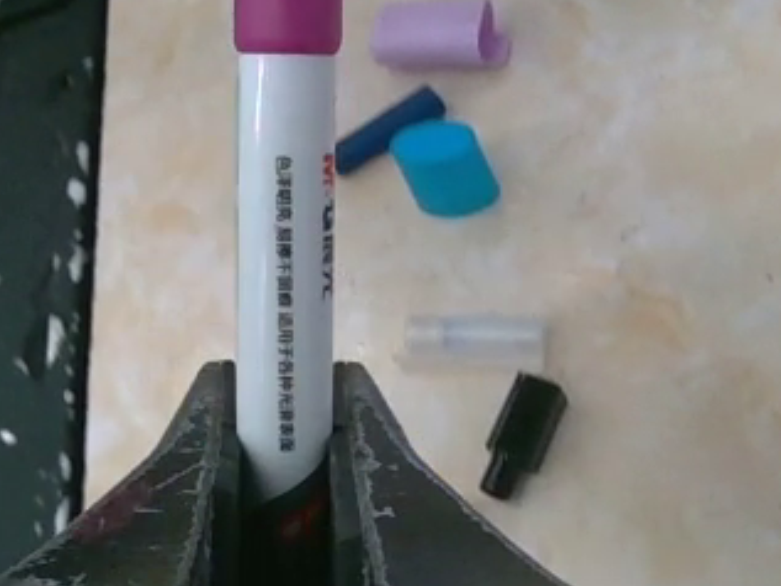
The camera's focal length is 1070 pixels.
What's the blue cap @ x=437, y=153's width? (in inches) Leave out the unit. 0.9
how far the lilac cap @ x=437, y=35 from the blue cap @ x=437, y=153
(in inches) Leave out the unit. 2.3
